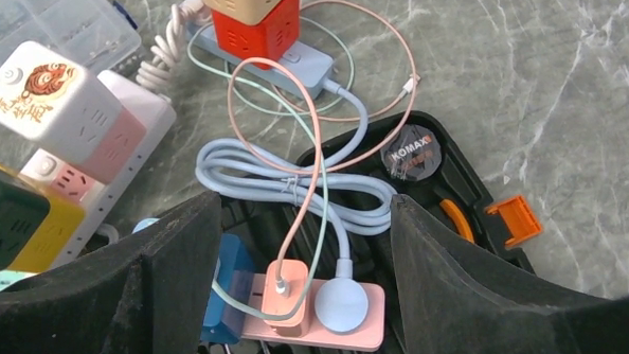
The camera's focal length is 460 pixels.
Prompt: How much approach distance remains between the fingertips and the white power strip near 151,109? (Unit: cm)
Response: approx. 20.5 cm

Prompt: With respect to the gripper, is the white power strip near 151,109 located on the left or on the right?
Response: left

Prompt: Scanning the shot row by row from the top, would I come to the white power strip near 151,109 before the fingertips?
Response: yes

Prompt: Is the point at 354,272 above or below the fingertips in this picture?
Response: below

